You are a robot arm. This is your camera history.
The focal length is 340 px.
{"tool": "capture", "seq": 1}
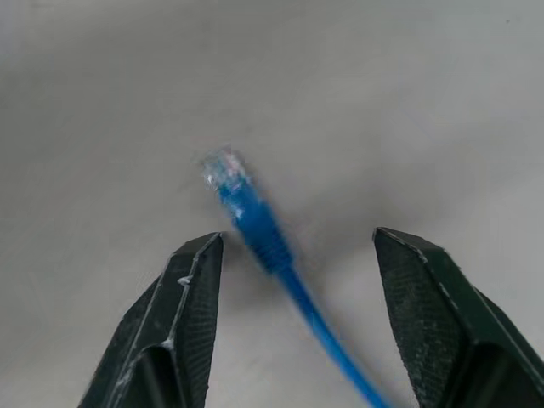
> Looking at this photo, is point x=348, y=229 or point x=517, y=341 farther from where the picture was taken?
point x=348, y=229
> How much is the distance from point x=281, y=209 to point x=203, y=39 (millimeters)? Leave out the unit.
60
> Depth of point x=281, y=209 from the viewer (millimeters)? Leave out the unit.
108
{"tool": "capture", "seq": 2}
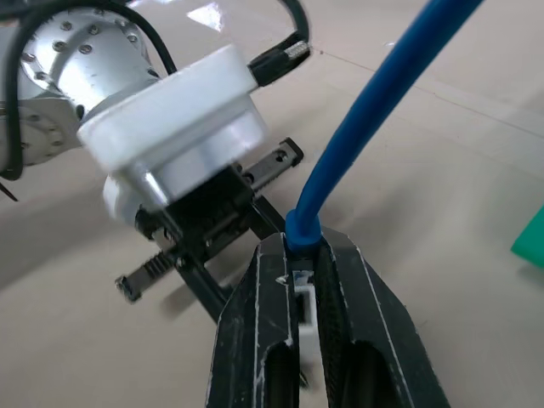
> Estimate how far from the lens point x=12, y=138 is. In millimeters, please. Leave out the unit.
151
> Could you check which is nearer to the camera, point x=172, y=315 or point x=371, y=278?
point x=371, y=278
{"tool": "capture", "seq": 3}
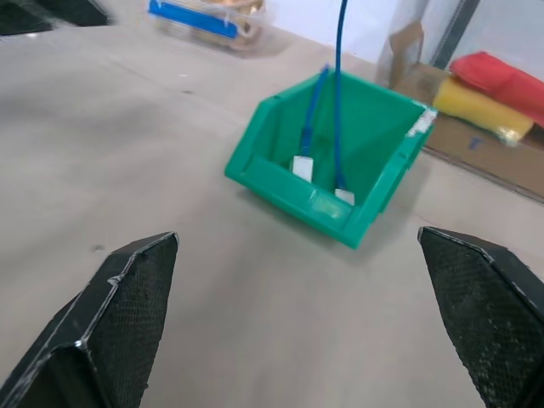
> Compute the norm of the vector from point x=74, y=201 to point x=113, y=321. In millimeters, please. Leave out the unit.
219
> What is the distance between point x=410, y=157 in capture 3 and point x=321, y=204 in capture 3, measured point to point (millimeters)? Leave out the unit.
80
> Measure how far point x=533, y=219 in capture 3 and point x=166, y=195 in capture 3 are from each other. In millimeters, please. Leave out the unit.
376
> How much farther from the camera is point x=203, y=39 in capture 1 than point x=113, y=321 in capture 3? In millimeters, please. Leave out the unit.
43
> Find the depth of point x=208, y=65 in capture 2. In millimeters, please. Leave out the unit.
90
